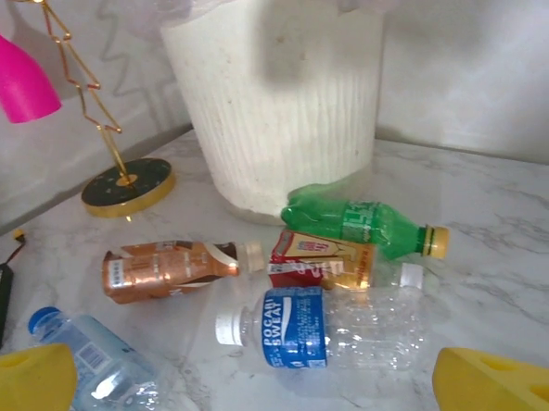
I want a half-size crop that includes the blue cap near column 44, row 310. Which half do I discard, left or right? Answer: right
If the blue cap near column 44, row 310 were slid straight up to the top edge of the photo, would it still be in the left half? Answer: yes
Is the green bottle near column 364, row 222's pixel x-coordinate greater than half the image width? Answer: yes
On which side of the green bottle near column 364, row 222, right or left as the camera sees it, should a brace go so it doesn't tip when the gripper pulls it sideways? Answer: left
